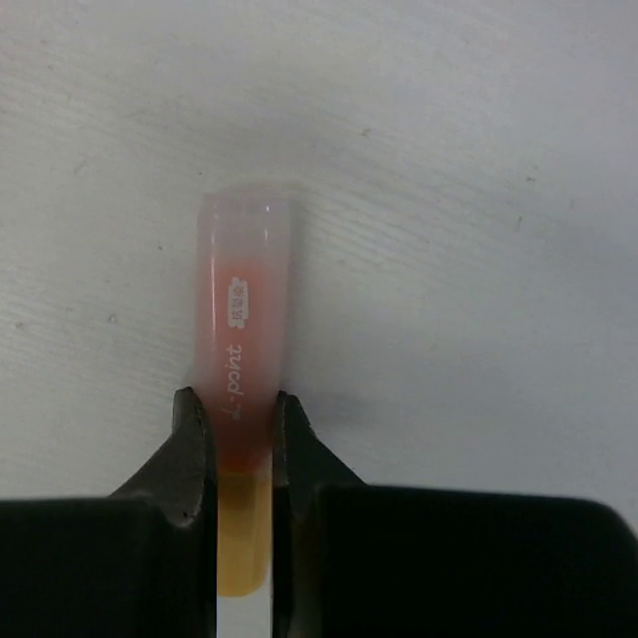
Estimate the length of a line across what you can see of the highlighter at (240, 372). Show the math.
Physical span ≈ 11.4 cm
Edges: (234, 595), (245, 188)
Span in the image = √((245 - 234)² + (595 - 188)²) = 407 px
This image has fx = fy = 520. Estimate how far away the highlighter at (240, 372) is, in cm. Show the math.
Depth = focal length × physical span / span in the image = 520 × 11.4 / 407 = 14.6 cm
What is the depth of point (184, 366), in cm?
14.8
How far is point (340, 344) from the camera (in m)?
0.145
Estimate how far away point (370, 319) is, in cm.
14.3
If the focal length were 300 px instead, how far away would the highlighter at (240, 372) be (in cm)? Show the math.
Depth = focal length × physical span / span in the image = 300 × 11.4 / 407 = 8.4 cm
